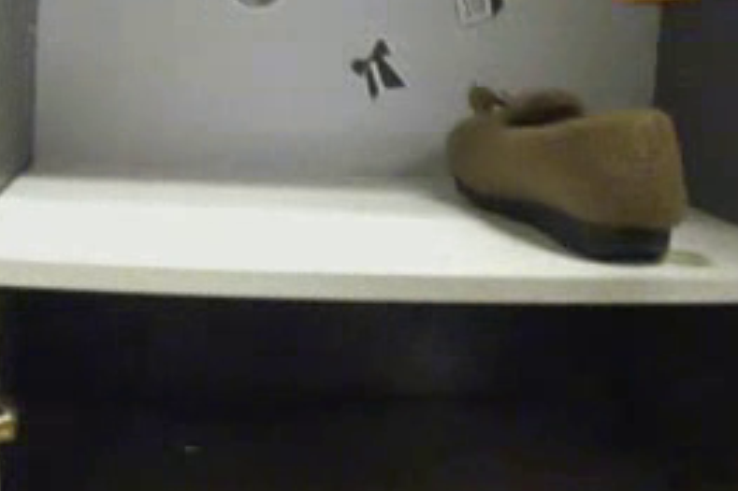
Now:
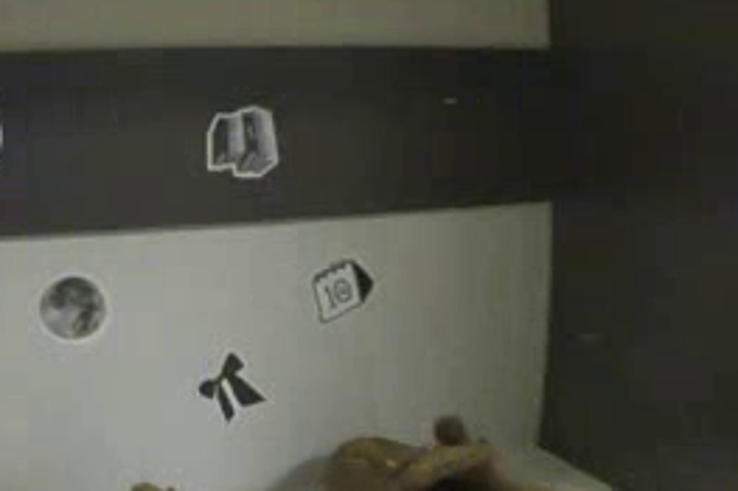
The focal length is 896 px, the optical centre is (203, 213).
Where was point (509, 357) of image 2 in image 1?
[620, 85]
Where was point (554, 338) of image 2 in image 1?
[654, 84]
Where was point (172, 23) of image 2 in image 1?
out of view
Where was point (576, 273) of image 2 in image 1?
[677, 26]
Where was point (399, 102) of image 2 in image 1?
out of view
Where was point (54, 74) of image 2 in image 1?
out of view
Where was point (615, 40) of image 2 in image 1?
out of view
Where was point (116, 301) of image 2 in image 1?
out of view
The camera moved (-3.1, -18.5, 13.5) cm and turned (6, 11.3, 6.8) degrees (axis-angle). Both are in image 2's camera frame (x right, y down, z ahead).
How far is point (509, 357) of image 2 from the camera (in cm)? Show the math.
Same point in image 1: (620, 85)
Lens distortion: too large to triangulate
Estimated depth: about 60.6 cm
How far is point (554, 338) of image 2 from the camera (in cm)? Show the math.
Same point in image 1: (654, 84)
Lens distortion: too large to triangulate
Estimated depth: about 60.7 cm
